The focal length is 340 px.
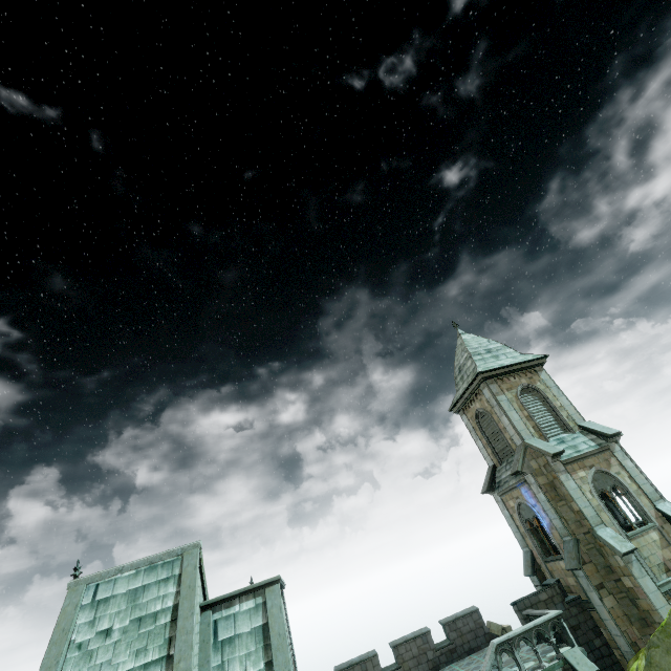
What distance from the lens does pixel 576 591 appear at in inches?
695

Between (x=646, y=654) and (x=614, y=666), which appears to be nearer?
(x=646, y=654)

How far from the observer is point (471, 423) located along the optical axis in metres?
25.3

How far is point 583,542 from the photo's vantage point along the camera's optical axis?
17047 mm

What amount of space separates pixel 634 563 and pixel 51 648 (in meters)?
25.0

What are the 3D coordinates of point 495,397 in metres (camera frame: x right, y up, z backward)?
(10.51, -4.10, -22.06)

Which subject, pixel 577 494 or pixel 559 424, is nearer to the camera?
pixel 577 494

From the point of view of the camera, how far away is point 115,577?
15.3 meters

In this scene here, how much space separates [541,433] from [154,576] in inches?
871

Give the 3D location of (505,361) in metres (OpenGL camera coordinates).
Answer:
(12.18, -1.84, -23.98)

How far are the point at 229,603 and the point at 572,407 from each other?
22.8 metres

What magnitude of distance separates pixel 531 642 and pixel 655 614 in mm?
5829

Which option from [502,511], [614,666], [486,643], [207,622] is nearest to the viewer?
[207,622]

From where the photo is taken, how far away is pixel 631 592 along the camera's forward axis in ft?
50.8

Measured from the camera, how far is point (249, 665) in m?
13.5

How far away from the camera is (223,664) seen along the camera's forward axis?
13.5 meters

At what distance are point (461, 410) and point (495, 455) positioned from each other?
4.07 m

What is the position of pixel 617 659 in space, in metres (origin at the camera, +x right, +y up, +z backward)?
(13.38, -15.42, -15.95)

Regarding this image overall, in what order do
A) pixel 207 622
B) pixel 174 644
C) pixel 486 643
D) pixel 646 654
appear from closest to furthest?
pixel 646 654, pixel 174 644, pixel 207 622, pixel 486 643

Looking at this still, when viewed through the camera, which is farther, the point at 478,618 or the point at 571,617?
the point at 478,618

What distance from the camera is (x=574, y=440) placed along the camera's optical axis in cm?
2006

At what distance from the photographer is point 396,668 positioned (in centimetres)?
1767

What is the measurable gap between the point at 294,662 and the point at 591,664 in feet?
50.4
